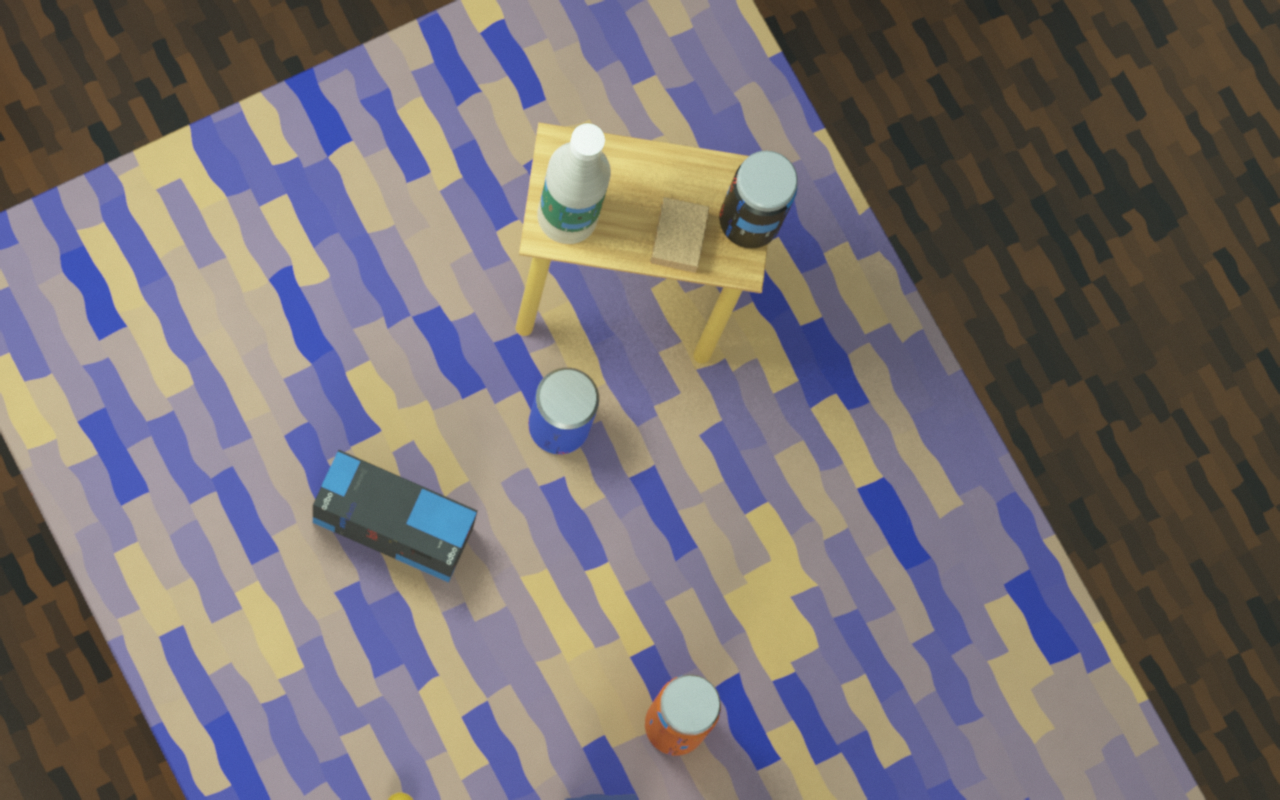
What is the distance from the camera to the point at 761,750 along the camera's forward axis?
3.422 metres

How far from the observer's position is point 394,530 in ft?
10.985

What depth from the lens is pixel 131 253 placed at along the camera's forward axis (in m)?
3.485

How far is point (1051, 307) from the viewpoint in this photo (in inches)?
171.57

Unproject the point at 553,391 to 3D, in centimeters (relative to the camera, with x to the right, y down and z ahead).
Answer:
(-8.9, -0.9, 336.9)

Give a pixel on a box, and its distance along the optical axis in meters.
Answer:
(679, 235), 3.204 meters

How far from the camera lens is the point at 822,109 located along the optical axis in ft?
14.415

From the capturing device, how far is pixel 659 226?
3.204 m

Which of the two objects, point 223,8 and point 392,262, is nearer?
point 392,262

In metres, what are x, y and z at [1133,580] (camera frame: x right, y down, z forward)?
(0.646, 0.236, 4.276)

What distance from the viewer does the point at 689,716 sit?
327.7 cm

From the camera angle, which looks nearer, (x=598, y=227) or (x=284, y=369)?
(x=598, y=227)

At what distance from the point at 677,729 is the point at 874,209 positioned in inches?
49.98

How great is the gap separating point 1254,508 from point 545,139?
1.465 m

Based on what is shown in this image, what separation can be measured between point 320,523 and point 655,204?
0.511 metres

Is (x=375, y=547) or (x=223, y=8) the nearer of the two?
(x=375, y=547)

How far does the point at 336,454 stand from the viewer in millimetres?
3362

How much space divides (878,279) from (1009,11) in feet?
3.307
